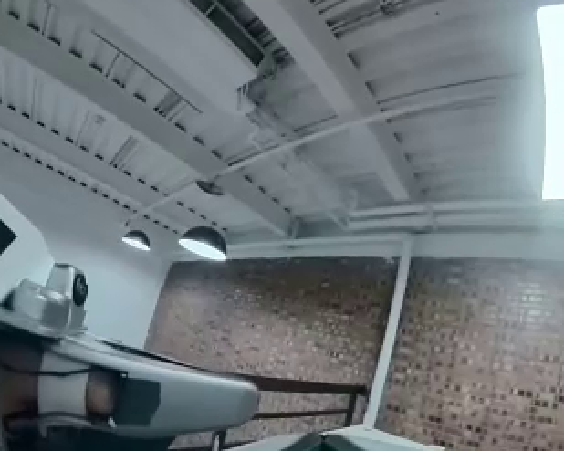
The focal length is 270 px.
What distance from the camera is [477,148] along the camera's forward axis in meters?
1.917

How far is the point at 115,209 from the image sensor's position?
5.427 meters

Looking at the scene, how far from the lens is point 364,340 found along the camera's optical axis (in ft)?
8.216

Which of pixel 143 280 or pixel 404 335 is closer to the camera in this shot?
pixel 404 335

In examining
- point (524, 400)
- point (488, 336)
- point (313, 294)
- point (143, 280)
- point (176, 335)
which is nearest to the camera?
point (524, 400)

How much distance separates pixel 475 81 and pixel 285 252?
2991 mm

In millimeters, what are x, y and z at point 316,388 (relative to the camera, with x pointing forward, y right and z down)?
(1726, 227, 1149)

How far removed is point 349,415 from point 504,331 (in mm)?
1563

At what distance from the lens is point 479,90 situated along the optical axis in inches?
59.90

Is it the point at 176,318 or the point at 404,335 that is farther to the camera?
the point at 176,318

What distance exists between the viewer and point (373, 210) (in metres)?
2.542

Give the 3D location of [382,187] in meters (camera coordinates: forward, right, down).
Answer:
(2.795, 1.021, -0.426)

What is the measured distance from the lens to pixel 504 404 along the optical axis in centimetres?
140.2

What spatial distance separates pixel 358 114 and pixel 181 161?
1.891 metres

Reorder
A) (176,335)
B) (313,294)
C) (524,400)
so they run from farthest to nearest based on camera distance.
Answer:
(176,335)
(313,294)
(524,400)

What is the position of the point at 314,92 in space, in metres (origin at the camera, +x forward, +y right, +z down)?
(2.081, 0.224, -1.014)

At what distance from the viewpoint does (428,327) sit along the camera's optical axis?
7.074ft

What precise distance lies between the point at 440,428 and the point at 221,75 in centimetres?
310.2

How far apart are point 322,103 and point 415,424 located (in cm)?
277.7

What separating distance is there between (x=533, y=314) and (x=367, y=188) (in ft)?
6.577

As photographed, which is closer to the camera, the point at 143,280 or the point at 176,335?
the point at 176,335

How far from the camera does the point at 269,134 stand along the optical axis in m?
2.232

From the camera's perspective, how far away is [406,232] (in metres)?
2.625
